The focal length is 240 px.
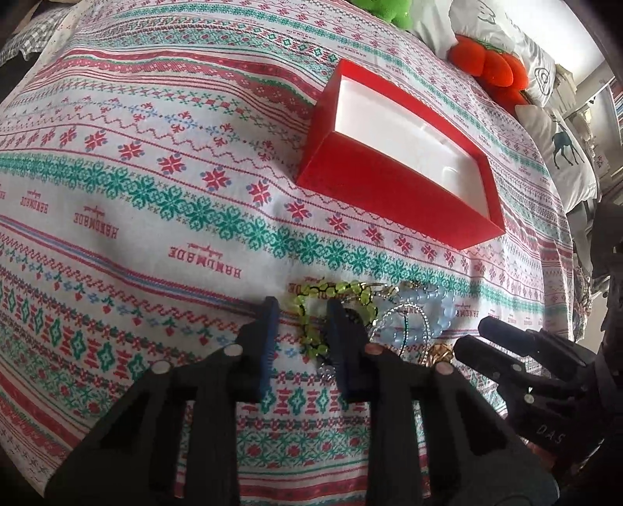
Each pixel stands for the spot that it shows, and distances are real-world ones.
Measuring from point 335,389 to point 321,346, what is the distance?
0.032 metres

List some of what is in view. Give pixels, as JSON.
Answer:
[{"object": "yellow-green beaded strand", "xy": [312, 308]}]

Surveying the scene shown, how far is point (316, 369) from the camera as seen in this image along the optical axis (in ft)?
0.403

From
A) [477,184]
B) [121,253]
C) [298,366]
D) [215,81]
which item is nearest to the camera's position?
[121,253]

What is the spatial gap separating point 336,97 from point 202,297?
13.4 centimetres

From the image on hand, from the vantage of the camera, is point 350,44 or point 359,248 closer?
point 359,248

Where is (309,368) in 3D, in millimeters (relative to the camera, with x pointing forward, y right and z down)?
(122, 5, 69)

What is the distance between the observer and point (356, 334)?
0.084m

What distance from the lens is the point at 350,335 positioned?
0.083m

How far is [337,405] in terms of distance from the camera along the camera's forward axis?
12.0 cm

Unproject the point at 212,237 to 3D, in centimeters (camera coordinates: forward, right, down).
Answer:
(12.1, -4.7, -0.4)

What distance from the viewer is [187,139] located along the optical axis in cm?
12.4

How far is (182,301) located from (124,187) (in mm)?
69

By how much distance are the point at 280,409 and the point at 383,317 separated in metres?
0.089

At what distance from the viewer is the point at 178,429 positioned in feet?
0.156

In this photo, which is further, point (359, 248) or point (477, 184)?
point (477, 184)

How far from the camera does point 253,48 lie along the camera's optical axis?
164mm

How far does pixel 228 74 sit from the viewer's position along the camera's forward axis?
151 millimetres
